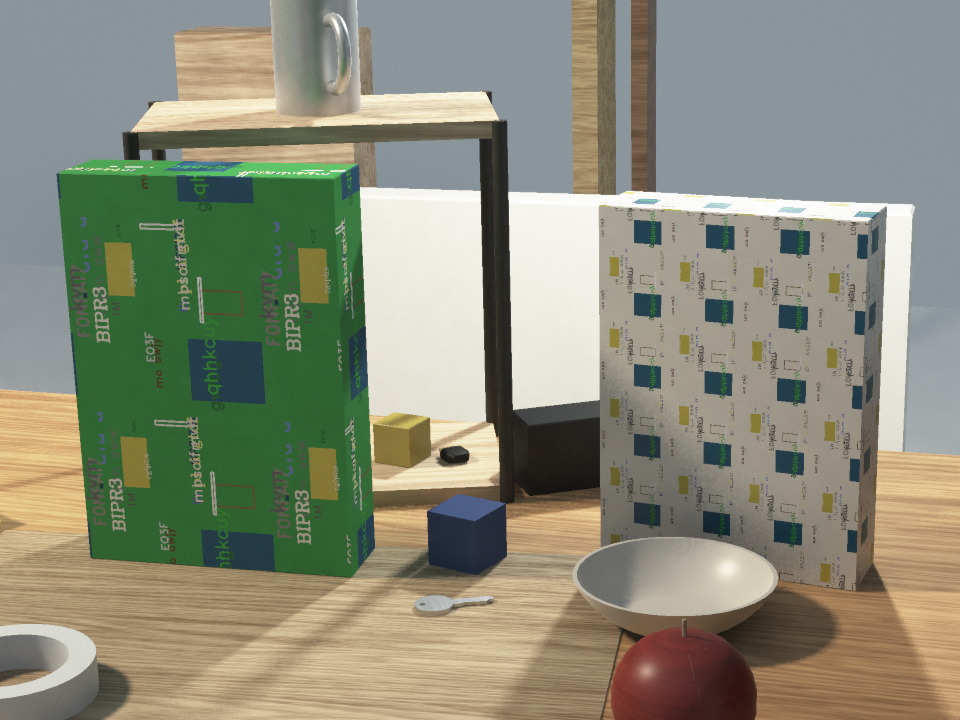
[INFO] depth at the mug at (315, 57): 1.39 m
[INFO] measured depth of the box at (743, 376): 1.25 m
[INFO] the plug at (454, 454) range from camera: 1.49 m
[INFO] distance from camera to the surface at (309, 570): 1.31 m
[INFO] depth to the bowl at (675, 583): 1.26 m
